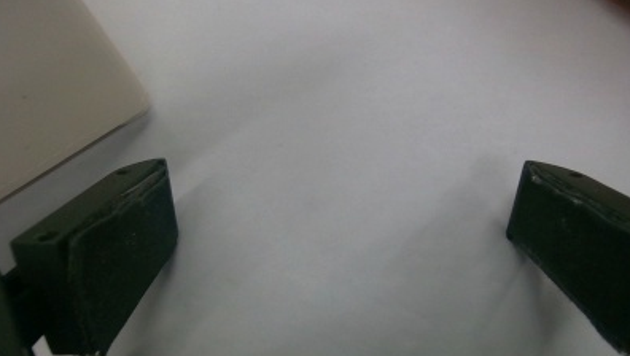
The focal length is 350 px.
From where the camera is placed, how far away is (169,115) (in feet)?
0.369

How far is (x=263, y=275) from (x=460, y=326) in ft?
0.175

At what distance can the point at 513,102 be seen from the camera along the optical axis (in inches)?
4.58

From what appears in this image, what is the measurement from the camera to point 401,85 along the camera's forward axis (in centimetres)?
11.8

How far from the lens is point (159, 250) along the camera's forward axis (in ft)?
0.259

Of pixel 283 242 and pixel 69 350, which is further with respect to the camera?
pixel 283 242

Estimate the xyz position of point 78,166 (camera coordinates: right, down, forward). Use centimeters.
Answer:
(-6.5, -0.3, 9.6)

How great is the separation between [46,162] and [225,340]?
0.069 m

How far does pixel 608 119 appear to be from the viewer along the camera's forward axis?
0.105m

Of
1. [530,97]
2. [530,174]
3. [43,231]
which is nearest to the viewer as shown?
[43,231]

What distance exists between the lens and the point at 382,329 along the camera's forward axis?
3.45 inches

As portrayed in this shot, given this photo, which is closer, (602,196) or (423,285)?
(602,196)

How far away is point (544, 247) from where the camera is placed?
2.99 inches

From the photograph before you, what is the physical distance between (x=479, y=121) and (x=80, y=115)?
0.392 ft

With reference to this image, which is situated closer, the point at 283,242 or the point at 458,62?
the point at 283,242

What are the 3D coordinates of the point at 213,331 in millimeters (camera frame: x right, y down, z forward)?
(-26, 39, 87)

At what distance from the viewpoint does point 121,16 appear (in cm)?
12.9

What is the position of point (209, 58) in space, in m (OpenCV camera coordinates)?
(-0.037, -0.042, 0.122)

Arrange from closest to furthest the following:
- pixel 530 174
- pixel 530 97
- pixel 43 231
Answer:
pixel 43 231 → pixel 530 174 → pixel 530 97

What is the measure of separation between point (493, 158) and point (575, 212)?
4.3 centimetres

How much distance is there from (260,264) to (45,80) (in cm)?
6.9

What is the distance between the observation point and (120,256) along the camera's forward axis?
2.52 inches

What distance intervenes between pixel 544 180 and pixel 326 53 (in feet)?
0.266
